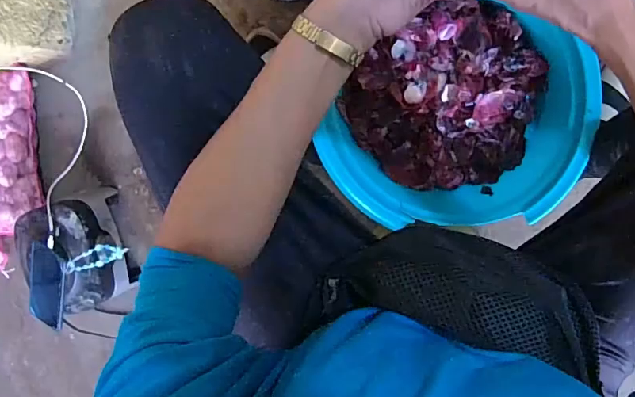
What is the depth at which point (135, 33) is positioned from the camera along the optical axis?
34.0 centimetres

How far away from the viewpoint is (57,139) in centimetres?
91.8

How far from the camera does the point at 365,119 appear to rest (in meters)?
0.69

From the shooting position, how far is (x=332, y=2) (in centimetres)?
29.7

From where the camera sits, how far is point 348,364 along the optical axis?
0.938 ft

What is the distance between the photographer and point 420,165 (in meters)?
0.72

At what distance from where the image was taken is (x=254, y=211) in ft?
1.10

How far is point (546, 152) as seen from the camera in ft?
2.15

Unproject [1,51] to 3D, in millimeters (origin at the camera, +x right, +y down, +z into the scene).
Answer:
(-567, -236, 704)

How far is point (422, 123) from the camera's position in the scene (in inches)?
26.92
